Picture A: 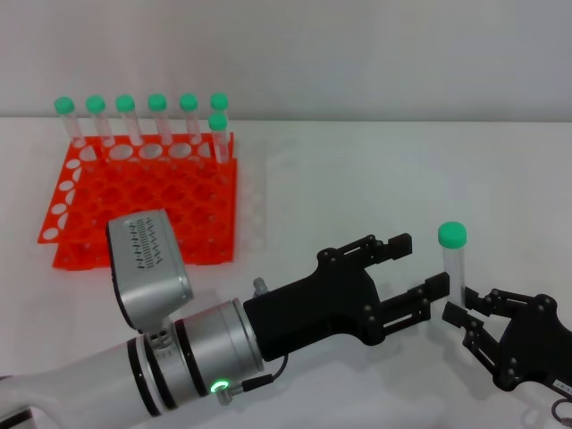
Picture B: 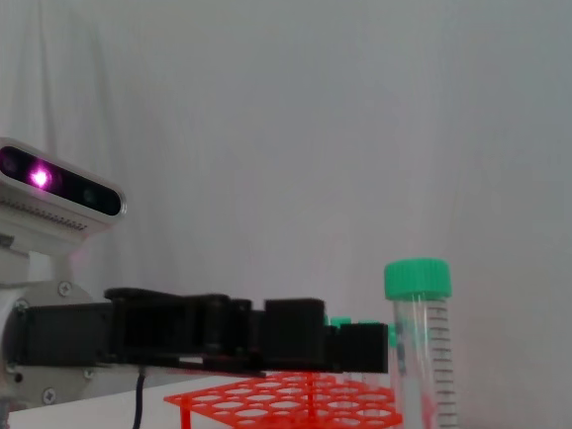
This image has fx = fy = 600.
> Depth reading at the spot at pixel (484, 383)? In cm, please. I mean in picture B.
59 cm
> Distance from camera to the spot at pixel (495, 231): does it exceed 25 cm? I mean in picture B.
Yes
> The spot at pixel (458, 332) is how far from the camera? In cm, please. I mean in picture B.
61 cm
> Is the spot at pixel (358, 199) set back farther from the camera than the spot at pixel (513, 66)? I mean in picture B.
Yes
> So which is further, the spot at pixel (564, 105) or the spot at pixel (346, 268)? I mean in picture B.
The spot at pixel (346, 268)
